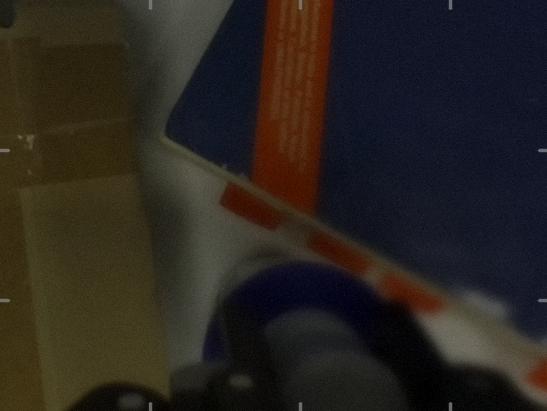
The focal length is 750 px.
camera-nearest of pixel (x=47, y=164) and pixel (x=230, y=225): Pixel (x=47, y=164).
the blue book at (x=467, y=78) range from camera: 0.288 meters.
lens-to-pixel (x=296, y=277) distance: 0.179 meters.
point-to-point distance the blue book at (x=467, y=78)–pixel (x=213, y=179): 0.105 meters.
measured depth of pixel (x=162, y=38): 0.326 meters.
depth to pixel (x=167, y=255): 0.320 meters.
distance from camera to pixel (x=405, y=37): 0.287 meters.
